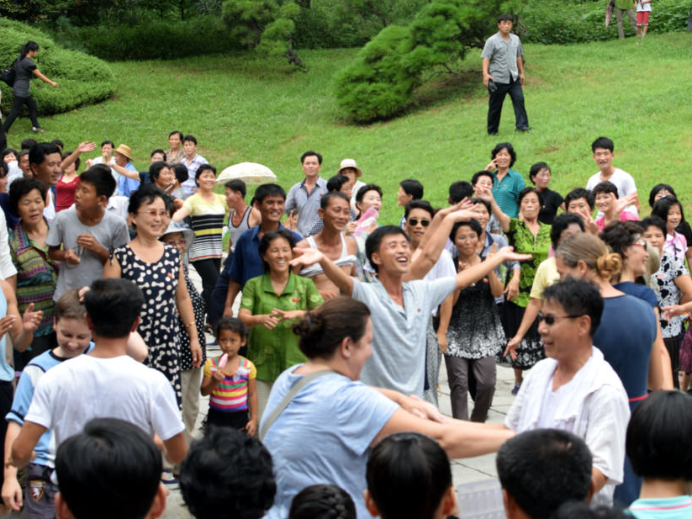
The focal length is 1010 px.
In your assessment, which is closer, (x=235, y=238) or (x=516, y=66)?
(x=235, y=238)

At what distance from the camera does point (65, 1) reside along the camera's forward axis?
29.6 metres

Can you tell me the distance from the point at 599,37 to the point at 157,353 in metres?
23.0

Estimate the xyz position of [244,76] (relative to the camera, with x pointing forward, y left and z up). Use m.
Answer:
(26.82, 2.66, 4.83)

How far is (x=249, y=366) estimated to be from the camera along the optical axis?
641 cm

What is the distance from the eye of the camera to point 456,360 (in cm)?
761

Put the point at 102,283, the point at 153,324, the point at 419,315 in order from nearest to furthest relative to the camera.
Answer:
the point at 102,283 < the point at 419,315 < the point at 153,324

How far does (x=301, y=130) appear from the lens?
856 inches

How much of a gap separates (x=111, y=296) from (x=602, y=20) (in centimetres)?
2574

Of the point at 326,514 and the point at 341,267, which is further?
the point at 341,267

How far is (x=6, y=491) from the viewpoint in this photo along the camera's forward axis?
434 cm

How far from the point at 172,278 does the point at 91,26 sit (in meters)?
25.8

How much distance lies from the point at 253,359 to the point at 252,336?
15 cm

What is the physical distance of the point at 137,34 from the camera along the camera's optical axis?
29062mm

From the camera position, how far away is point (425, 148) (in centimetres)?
1839

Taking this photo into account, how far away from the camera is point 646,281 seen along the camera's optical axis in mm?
6081

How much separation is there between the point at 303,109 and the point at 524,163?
335 inches

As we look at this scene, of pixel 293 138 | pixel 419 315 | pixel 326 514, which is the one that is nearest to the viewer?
pixel 326 514

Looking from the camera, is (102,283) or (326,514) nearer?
(326,514)

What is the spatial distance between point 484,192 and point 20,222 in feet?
12.9

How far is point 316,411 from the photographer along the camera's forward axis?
11.9ft

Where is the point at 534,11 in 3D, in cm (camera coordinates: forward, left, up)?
(2813, -531, 700)

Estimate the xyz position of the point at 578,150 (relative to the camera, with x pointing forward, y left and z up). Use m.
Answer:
(16.18, -3.79, 1.78)
